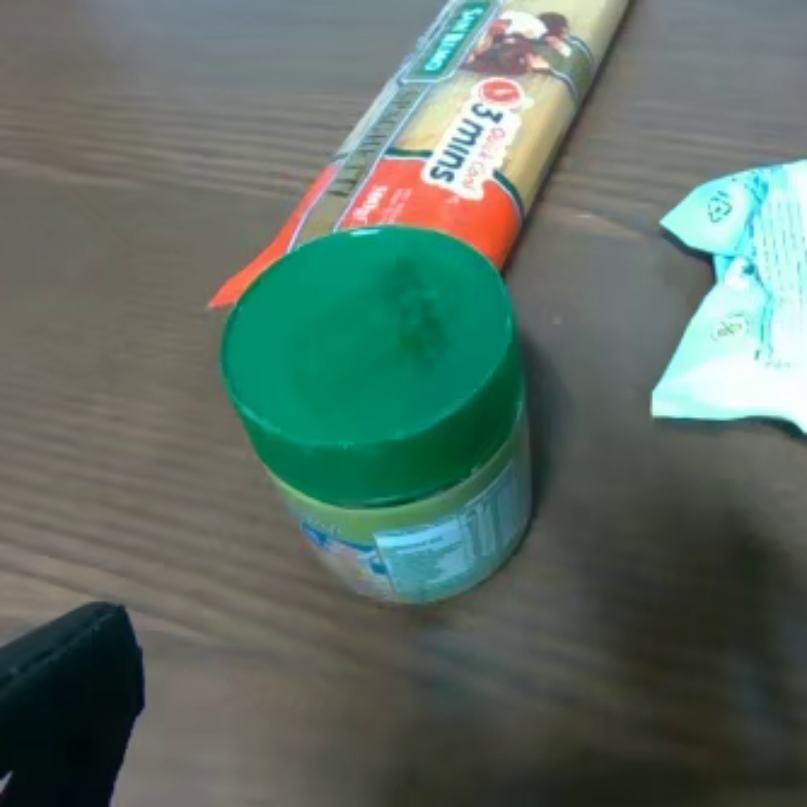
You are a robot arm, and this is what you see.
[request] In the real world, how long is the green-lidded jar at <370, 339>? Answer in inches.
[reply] Roughly 3.8 inches.
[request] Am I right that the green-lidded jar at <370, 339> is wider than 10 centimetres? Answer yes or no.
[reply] No.
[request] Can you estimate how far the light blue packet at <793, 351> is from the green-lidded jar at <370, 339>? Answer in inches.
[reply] Roughly 4.8 inches.
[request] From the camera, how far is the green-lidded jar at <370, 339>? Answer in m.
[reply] Roughly 0.171 metres.
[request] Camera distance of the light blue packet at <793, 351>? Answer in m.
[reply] Roughly 0.223 metres.
